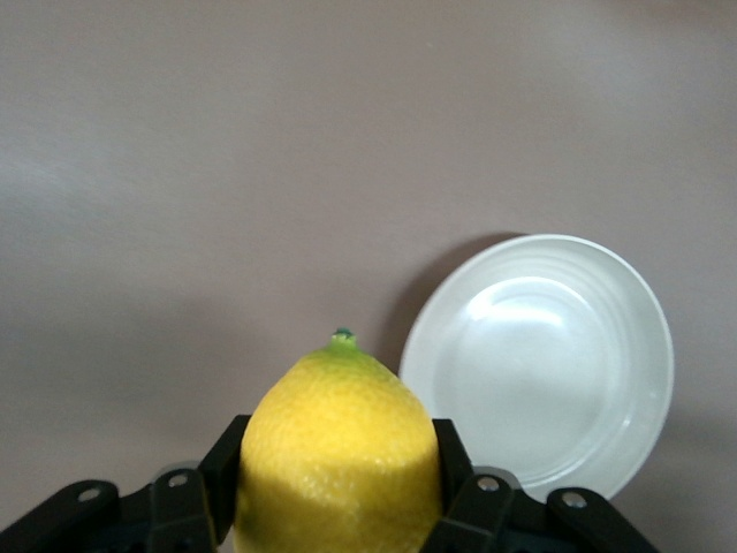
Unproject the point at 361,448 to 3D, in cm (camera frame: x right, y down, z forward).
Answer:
(-0.3, 4.2, 11.1)

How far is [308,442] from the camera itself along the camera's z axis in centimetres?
11.1

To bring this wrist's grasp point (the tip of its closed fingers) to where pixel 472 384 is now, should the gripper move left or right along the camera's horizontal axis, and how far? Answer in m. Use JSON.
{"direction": "right", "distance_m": 0.077}

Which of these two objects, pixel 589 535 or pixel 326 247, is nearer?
pixel 589 535

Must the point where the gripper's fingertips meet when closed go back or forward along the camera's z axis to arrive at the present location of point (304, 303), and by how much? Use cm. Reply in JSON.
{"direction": "forward", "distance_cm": 11.3}

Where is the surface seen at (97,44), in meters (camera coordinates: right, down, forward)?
(-0.152, -0.131, 0.244)

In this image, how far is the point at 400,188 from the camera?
0.28 metres

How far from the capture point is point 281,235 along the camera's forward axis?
27.2cm

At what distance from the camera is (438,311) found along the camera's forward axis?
27.5 cm

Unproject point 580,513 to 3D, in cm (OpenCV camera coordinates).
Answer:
(4.7, 5.3, 10.0)

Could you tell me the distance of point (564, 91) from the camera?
0.989ft

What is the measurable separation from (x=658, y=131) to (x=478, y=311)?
0.618ft

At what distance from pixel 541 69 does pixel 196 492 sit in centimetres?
31.2

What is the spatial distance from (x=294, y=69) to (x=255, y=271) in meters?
0.12

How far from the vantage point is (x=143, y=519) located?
103mm

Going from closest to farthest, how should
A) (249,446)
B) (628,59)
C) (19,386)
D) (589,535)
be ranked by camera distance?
(589,535) < (249,446) < (19,386) < (628,59)

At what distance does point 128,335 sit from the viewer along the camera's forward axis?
0.848 feet

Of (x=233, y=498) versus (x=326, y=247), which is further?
(x=326, y=247)

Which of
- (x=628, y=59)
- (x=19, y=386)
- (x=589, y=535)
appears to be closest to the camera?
(x=589, y=535)

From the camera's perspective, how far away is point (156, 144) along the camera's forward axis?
25.4 centimetres

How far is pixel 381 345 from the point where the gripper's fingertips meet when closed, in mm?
128

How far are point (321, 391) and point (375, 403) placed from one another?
15 millimetres

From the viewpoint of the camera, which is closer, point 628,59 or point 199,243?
point 199,243

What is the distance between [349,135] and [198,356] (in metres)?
0.16

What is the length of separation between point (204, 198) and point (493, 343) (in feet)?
0.67

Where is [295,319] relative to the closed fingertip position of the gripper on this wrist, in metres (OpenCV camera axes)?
(-0.037, -0.039, 0.113)

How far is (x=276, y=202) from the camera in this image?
0.27 meters
